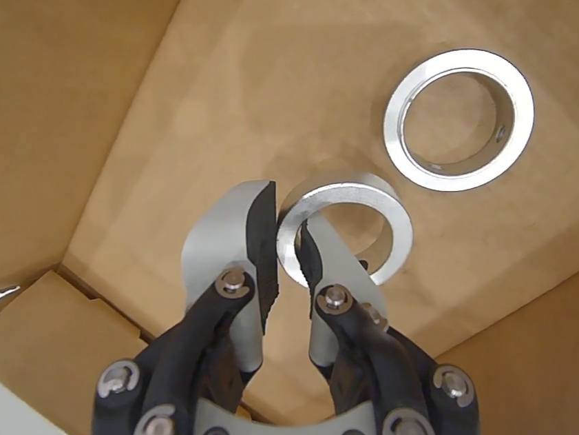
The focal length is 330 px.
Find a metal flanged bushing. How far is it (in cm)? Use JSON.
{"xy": [511, 94], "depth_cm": 10.5}
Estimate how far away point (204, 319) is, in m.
0.079
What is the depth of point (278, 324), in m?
0.188
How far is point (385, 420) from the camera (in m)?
0.060
